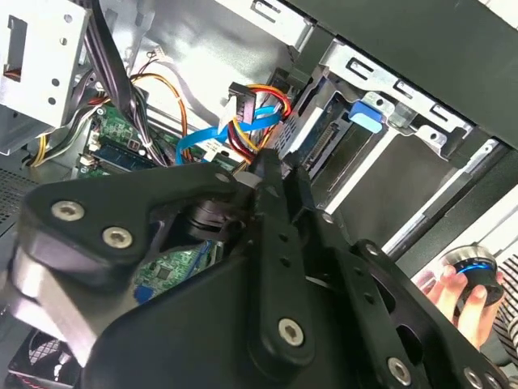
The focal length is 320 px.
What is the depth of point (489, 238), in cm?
40.8
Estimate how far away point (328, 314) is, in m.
0.082
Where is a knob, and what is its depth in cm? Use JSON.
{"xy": [475, 271], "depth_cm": 39.4}
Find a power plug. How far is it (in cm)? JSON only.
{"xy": [244, 96], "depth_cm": 17.4}
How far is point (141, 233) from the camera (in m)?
0.072
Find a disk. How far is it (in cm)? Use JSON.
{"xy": [366, 115], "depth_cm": 15.6}
